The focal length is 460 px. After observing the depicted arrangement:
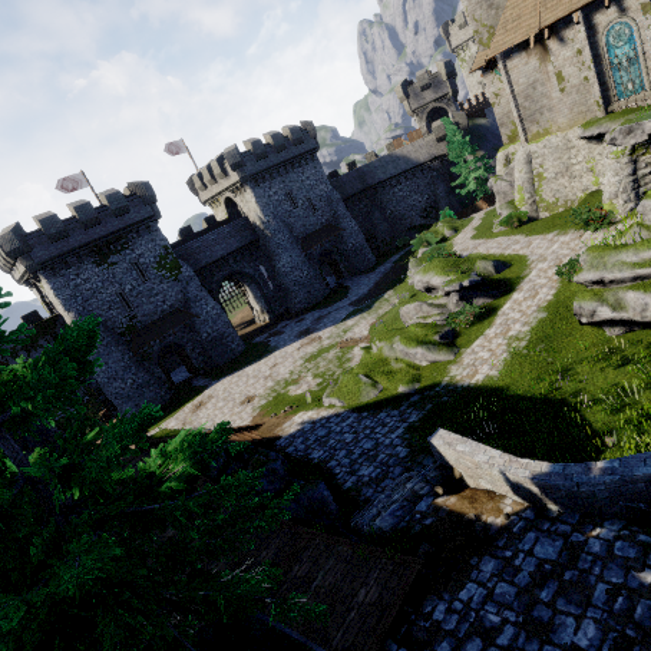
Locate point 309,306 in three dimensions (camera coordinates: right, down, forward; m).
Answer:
(-1.64, -2.10, 48.88)

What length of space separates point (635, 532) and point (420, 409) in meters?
9.77

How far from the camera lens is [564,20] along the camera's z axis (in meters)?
24.2

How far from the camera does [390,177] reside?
54.7 meters

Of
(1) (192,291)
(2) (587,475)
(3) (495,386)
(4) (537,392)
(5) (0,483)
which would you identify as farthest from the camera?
(1) (192,291)

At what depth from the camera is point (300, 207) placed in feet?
162

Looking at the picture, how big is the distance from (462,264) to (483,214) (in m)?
18.4

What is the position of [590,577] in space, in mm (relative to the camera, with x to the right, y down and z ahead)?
(3957, 3750, 6655)

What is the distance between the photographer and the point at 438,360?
62.3 ft

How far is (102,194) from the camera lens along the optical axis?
3787 cm

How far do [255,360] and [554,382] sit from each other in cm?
2778

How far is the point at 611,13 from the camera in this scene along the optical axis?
22.6 metres

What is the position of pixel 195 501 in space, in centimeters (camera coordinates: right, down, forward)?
(-165, 225, 601)

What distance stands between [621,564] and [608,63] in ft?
87.4

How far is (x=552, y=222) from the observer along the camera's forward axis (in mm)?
26083

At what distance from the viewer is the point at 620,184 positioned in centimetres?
2113

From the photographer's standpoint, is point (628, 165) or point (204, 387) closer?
point (628, 165)

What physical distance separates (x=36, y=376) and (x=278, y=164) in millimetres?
45493

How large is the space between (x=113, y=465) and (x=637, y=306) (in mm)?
15158

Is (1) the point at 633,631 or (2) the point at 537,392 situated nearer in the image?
(1) the point at 633,631

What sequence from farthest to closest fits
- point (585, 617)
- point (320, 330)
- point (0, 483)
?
point (320, 330) > point (585, 617) > point (0, 483)

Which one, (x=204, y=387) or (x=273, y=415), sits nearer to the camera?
(x=273, y=415)

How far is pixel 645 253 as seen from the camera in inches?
545
